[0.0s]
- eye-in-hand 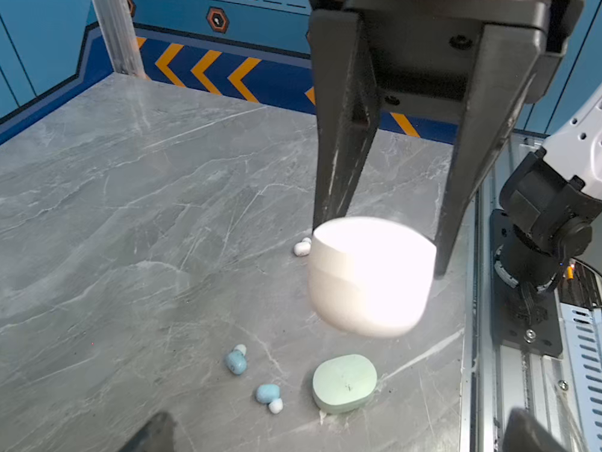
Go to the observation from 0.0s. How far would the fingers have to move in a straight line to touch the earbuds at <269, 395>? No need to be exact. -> 30 cm
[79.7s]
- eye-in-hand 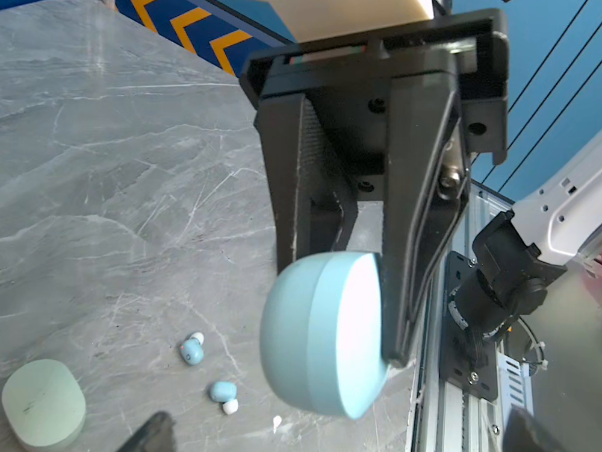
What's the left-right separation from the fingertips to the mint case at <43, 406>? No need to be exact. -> 20 cm left
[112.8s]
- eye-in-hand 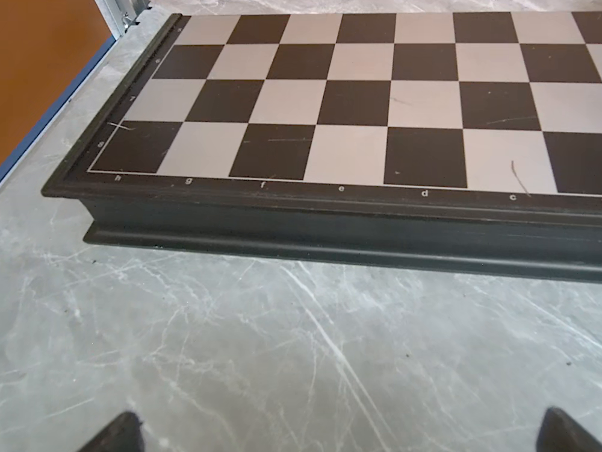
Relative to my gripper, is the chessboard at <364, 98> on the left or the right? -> right
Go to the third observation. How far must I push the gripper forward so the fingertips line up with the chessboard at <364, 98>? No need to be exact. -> 15 cm
